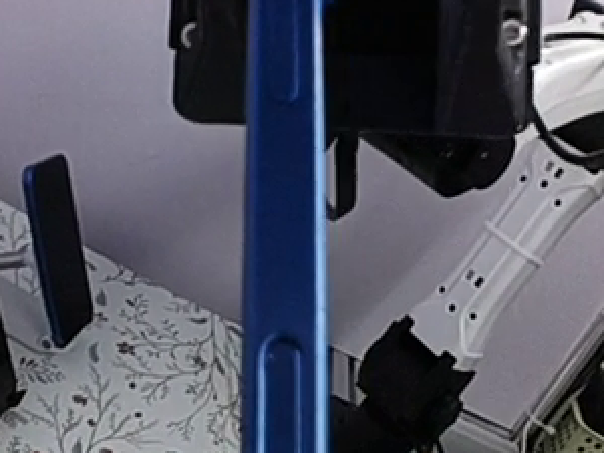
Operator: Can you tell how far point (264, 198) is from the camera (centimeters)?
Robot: 6.6 centimeters
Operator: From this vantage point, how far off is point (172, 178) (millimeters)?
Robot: 738 millimeters
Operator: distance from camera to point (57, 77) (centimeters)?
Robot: 71.5 centimeters
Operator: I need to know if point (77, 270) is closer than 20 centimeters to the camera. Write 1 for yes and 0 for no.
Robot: 0
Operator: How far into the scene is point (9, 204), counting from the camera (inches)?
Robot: 29.9 inches
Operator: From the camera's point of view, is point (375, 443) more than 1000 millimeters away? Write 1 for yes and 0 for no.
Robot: 0
